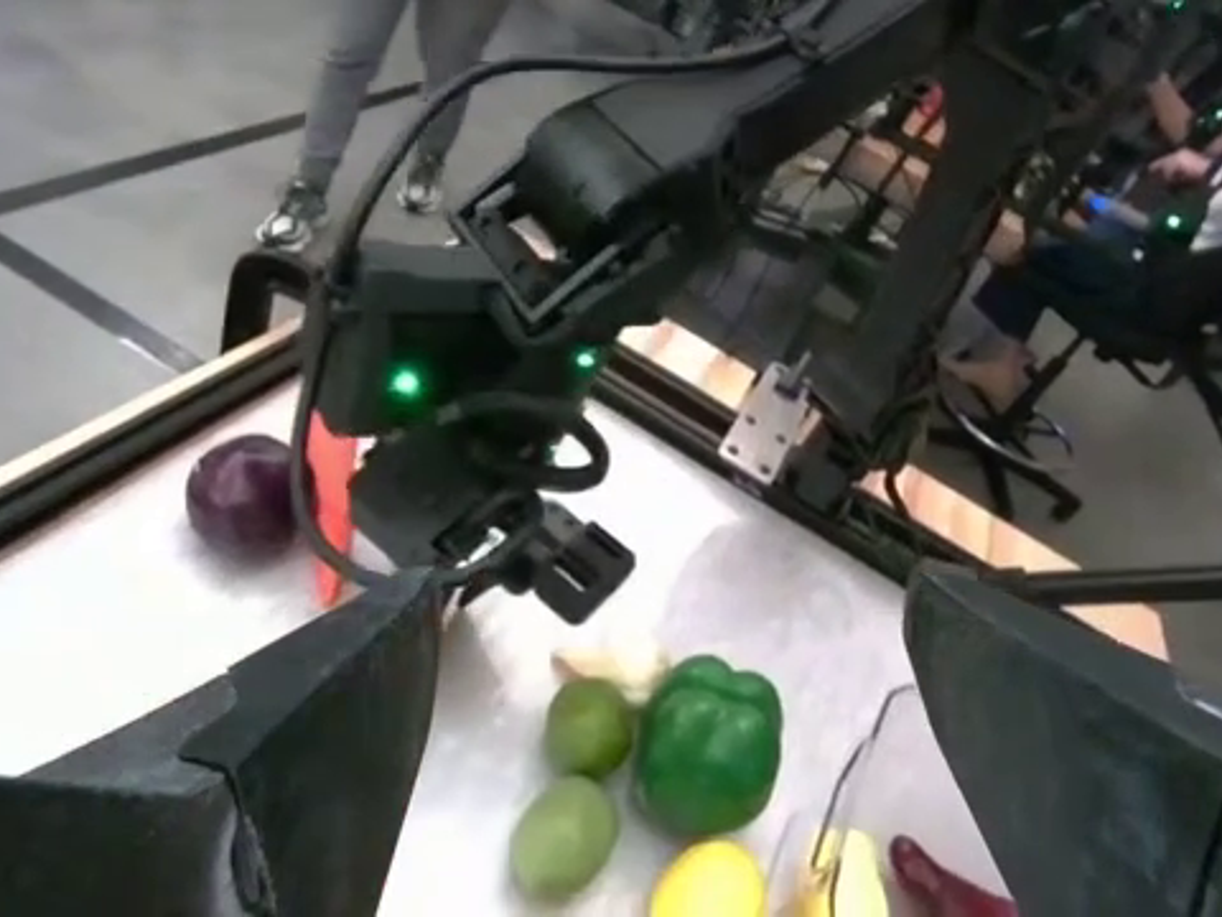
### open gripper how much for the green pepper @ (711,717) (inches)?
approximately 2.8 in

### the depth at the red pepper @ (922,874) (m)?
approximately 0.432 m

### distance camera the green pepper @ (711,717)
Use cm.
approximately 40.4 cm

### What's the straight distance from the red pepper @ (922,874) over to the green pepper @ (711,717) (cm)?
approximately 15.1 cm

